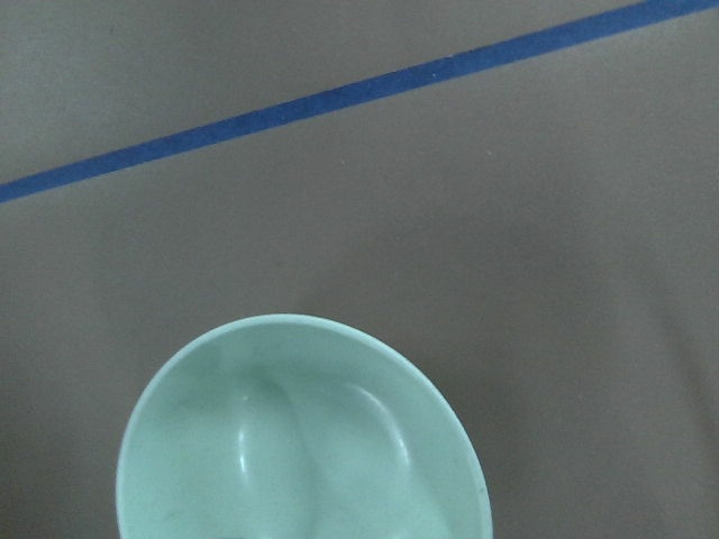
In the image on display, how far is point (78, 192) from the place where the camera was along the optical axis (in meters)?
0.267

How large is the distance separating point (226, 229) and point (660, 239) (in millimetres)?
185

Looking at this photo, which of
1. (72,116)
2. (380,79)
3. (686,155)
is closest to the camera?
(686,155)

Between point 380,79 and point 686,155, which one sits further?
point 380,79

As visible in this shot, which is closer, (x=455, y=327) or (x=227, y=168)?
(x=455, y=327)

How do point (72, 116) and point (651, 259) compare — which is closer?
point (651, 259)

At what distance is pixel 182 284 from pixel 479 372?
0.145 m

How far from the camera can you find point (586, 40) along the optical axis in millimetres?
208

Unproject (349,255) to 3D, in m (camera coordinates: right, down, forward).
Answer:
(-0.005, -0.005, 0.231)

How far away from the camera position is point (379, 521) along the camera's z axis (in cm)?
21.4

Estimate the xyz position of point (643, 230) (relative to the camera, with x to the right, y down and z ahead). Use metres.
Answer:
(0.110, -0.014, 0.202)

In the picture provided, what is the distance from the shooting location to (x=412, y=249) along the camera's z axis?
22.4 centimetres

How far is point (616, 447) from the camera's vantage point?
0.204 m

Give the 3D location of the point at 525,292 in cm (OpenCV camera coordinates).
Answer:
(6.7, 1.0, 21.3)

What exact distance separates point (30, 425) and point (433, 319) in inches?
8.64

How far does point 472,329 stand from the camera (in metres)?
0.218

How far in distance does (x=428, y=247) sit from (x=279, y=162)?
0.080m

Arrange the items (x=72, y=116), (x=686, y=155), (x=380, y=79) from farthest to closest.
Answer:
(x=72, y=116) → (x=380, y=79) → (x=686, y=155)

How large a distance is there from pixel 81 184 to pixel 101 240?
3.2 centimetres

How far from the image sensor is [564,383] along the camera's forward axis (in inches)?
8.23

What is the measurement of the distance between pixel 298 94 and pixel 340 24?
36 mm

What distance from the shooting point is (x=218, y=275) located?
0.247 meters

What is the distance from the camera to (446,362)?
0.722ft
